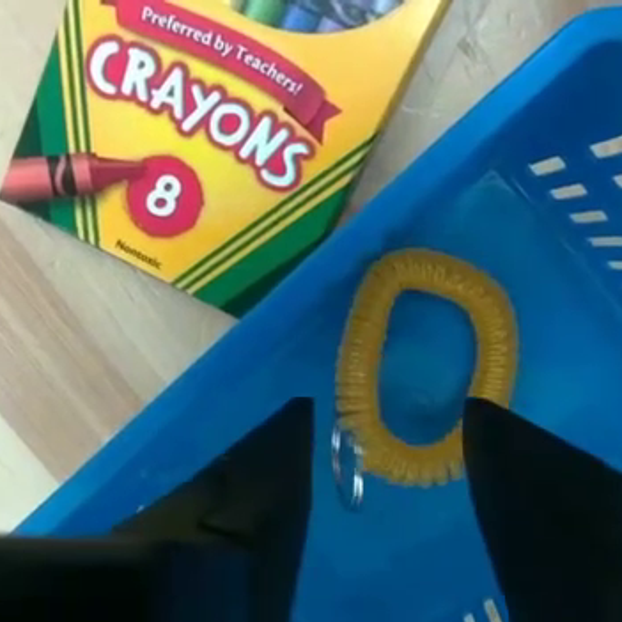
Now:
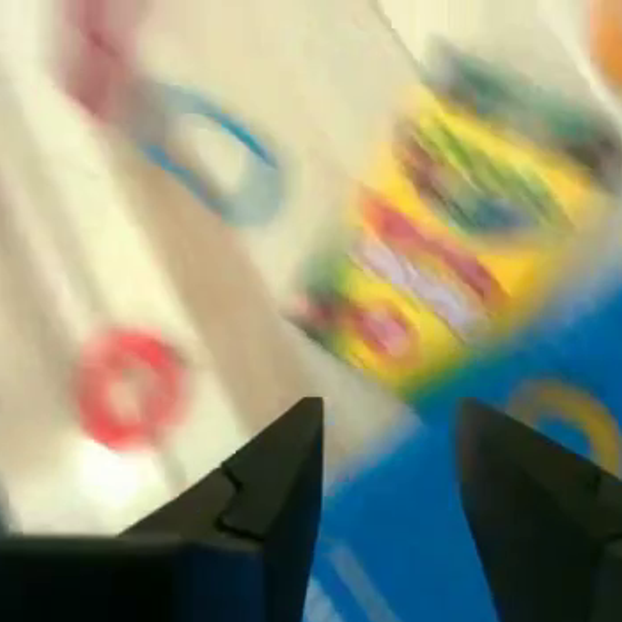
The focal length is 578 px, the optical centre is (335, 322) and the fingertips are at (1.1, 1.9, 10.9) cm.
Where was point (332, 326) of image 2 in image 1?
[74, 200]
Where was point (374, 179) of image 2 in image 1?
out of view
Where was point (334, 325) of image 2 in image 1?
[78, 198]
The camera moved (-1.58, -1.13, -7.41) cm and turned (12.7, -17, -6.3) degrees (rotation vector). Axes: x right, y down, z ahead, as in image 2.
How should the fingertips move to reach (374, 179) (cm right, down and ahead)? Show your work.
Match in image 1: out of view, so can't triangulate
Estimated depth ≈ 20.9 cm
Right of the camera = (x - centre x) * depth / focal length = (374 - 335) * 20.9 / 578 = 1.4 cm
Down from the camera = (y - centre y) * depth / focal length = (179 - 322) * 20.9 / 578 = -5.2 cm
From the fingertips = (right, down, depth) - fingertips = (1.4, -5.2, 20.9) - (1.1, 1.9, 10.9) = (0.3, -7.1, 10.0) cm
Between the fingers? no
